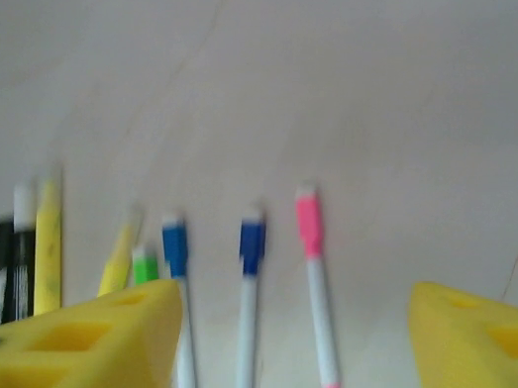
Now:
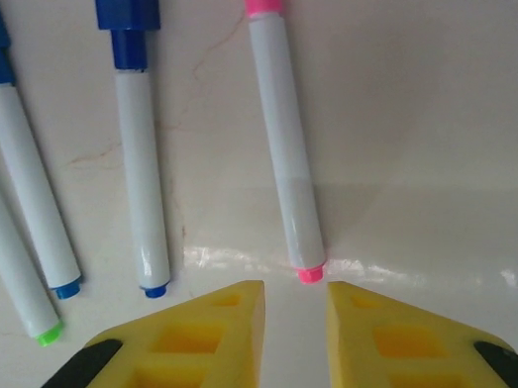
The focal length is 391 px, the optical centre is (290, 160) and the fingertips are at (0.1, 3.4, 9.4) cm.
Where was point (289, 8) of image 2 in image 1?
[324, 255]
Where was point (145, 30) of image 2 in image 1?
[258, 258]
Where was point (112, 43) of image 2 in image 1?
[243, 261]
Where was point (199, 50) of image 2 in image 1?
[281, 270]
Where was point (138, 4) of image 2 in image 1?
[258, 247]
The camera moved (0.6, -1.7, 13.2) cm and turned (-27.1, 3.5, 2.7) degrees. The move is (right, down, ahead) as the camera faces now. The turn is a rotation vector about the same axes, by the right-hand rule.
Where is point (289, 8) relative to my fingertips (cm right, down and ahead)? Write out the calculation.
Same point in image 1: (324, 255)
Lens distortion: small
With the camera's turn undone = (324, 255) rotated by (27.1, -3.5, -2.7) degrees = (300, 65)
Shift in y = 65 - 8 = 57 px
Pixels from centre = 65 - 160 = -95 px
Depth = (focal length * move down - pixels from centre * move ahead) / shift = (391 * (-1.7) - (-95) * 13.2) / 57 = (-664.7 - (-1254)) / 57 = 589.3 / 57 = 10.3 cm
Right of the camera = (x - centre x) * depth / focal length = (289 - 290) * 10.3 / 391 = 0.0 cm
Down from the camera = (y - centre y) * depth / focal length = (8 - 160) * 10.3 / 391 = -4.0 cm
Offset = (right, down, depth) - fingertips = (0.0, -4.0, 10.3) - (0.1, 3.4, 9.4) = (-0.1, -7.4, 0.9) cm
If I closed now, would that point be between the fingertips? no
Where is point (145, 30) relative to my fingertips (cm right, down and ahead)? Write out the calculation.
Same point in image 1: (258, 258)
Lens distortion: small
With the camera's turn undone = (258, 258) rotated by (27.1, -3.5, -2.7) degrees = (234, 72)
Shift in x = 234 - 145 = 89 px
Pixels from centre = 234 - 290 = -56 px
Depth = (focal length * move right - pixels from centre * move ahead) / shift = (391 * 0.6 - (-56) * 13.2) / 89 = (234.6 - (-739.2)) / 89 = 973.8 / 89 = 10.9 cm
Right of the camera = (x - centre x) * depth / focal length = (145 - 290) * 10.9 / 391 = -4.0 cm
Down from the camera = (y - centre y) * depth / focal length = (30 - 160) * 10.9 / 391 = -3.6 cm
Offset = (right, down, depth) - fingertips = (-4.0, -3.6, 10.9) - (0.1, 3.4, 9.4) = (-4.1, -7.0, 1.5) cm
If I closed now, would that point be between the fingertips? no
